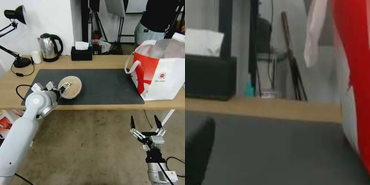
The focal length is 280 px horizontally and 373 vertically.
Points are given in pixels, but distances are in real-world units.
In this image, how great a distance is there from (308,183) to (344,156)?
126 mm

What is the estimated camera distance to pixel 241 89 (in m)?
1.38

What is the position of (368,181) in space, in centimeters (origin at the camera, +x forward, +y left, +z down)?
(37.5, -12.7, 9.3)

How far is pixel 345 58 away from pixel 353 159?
0.463ft

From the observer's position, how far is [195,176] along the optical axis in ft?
0.34

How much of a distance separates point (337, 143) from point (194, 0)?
68.6cm

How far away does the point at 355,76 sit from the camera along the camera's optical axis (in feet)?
1.18

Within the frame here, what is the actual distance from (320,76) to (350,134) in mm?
2950

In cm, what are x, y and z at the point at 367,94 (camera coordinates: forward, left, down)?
(33.6, -11.3, 0.3)

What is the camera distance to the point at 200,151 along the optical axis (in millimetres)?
109

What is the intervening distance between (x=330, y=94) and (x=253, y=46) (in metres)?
1.99

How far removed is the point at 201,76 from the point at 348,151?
50.3 centimetres

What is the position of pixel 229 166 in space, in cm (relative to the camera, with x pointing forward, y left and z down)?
(40.6, 6.8, 8.0)

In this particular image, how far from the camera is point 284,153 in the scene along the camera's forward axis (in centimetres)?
46.9

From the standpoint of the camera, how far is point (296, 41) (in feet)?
9.94

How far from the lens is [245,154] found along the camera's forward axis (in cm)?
45.4

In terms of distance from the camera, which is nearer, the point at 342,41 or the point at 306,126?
the point at 342,41

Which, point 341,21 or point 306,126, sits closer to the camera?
point 341,21

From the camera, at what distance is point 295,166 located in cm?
41.8

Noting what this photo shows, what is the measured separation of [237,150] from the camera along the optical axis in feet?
1.54
